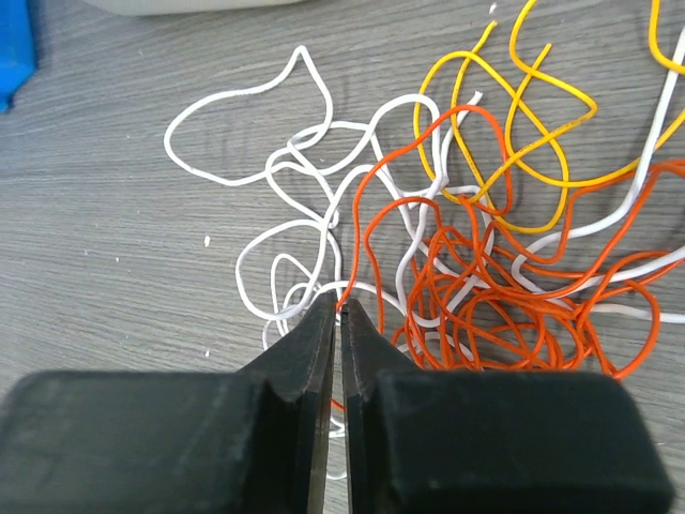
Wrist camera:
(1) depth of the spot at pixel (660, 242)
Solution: 13.5 cm
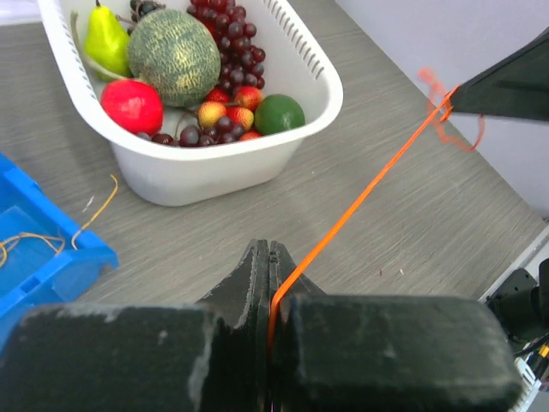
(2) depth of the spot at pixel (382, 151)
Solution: 58.7 cm
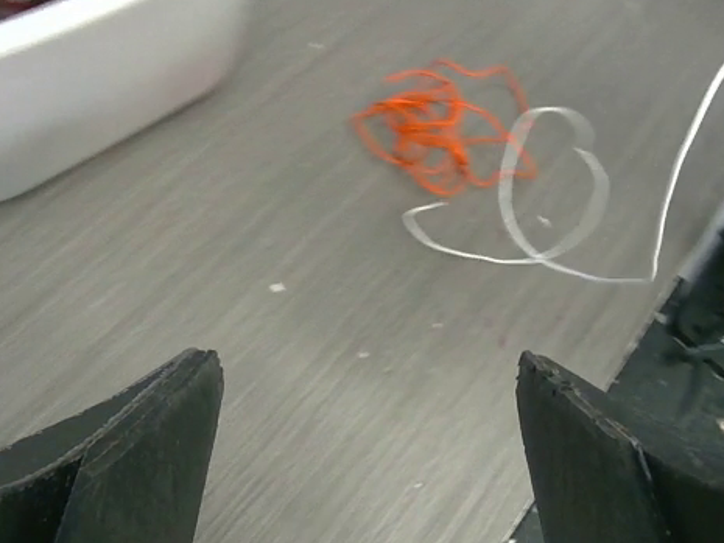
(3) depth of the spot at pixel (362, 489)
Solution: 32.1 cm
